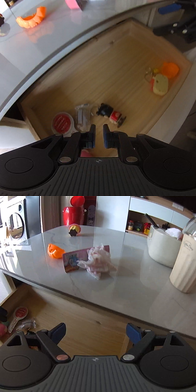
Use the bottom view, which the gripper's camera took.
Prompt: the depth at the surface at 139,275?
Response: 0.261 meters.

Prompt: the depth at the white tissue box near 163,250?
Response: 0.287 meters.

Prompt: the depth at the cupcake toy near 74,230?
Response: 0.419 meters.

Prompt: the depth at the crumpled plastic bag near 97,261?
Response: 0.217 meters.

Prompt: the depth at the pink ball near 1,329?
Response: 0.248 meters.

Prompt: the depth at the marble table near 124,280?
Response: 0.240 meters.

